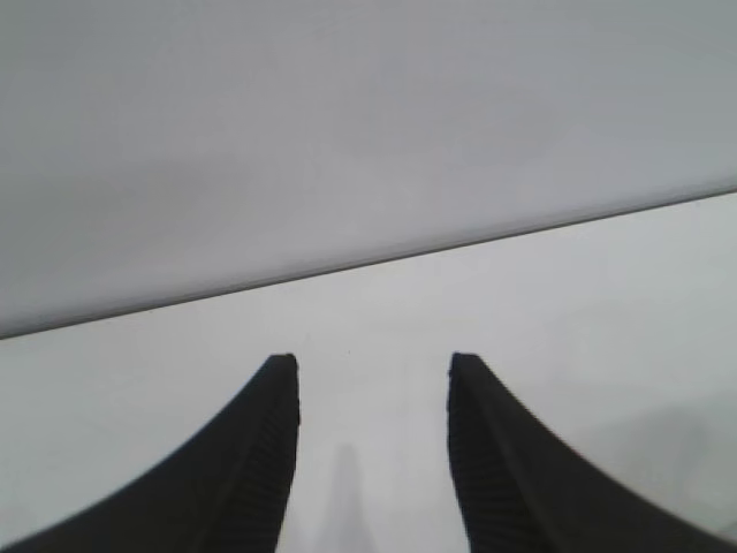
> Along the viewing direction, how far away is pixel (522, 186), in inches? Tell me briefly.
The distance from the camera to pixel (522, 186) is 12.6in.
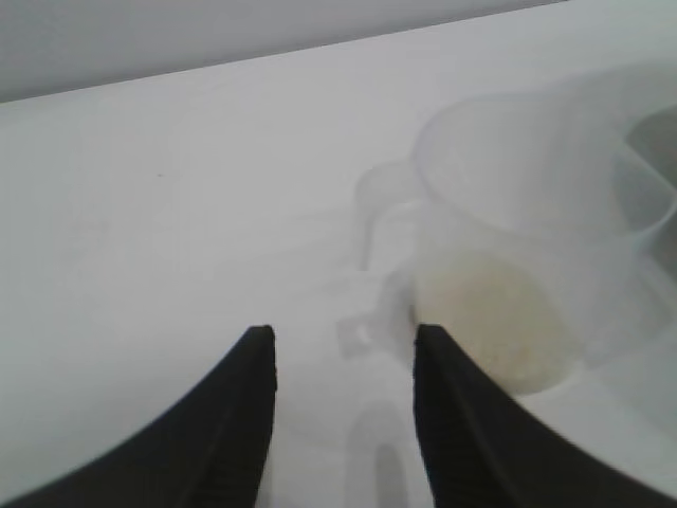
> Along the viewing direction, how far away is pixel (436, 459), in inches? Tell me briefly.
The distance from the camera to pixel (436, 459) is 4.0in.
